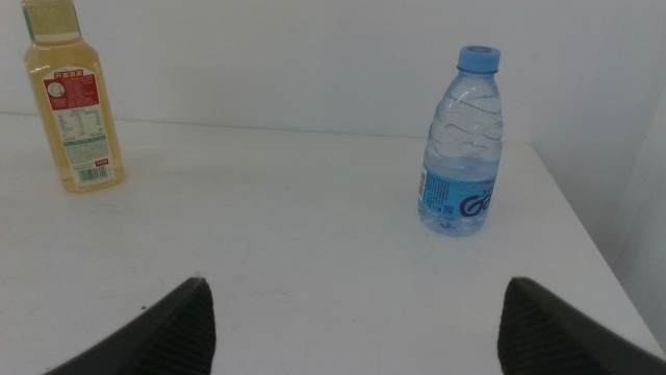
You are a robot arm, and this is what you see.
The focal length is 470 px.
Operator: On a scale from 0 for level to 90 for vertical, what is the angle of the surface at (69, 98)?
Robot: 90 deg.
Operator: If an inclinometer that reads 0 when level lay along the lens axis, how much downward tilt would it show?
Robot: 30 deg.
